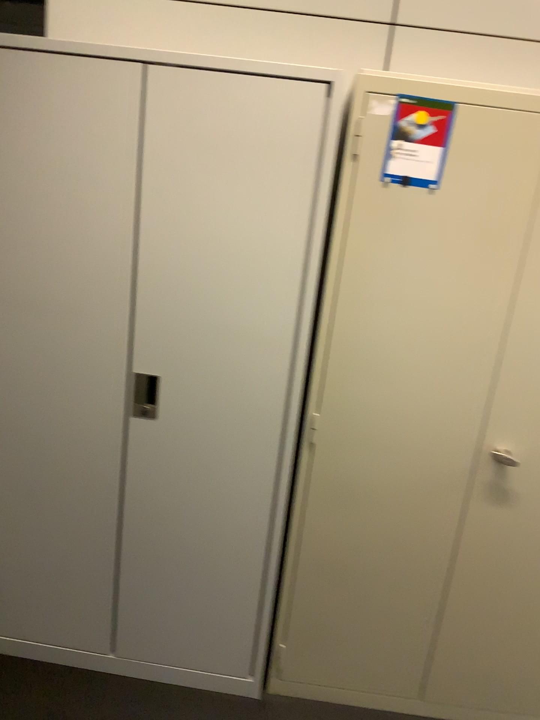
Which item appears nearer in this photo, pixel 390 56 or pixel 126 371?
pixel 126 371

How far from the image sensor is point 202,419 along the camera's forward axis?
5.65 feet

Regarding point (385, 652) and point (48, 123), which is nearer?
point (48, 123)

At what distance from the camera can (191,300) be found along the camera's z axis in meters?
1.64

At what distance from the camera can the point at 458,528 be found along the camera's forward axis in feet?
5.79

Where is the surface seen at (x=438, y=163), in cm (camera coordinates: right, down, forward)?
(43, -47, 151)

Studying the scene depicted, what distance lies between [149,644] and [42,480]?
64 cm

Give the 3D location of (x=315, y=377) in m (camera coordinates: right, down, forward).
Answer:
(0.13, 0.07, 1.68)

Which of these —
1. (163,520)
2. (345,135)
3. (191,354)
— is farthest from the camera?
(163,520)

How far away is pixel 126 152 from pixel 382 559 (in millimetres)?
1374

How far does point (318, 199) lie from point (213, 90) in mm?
372

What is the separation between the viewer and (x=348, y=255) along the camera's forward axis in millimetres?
1585

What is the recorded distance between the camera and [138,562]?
187cm

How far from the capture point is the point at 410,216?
1548 mm

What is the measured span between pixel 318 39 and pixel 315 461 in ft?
4.39

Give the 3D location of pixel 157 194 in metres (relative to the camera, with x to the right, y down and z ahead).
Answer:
(-0.29, -0.41, 1.57)

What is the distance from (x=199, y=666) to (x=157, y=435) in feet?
2.65

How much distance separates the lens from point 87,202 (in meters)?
1.60

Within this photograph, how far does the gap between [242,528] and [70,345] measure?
2.42ft

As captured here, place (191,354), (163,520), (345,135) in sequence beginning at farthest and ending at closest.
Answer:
(163,520)
(191,354)
(345,135)

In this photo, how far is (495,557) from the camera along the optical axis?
1.78 meters

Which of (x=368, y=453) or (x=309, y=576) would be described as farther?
(x=309, y=576)

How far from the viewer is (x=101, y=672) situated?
1.98 meters
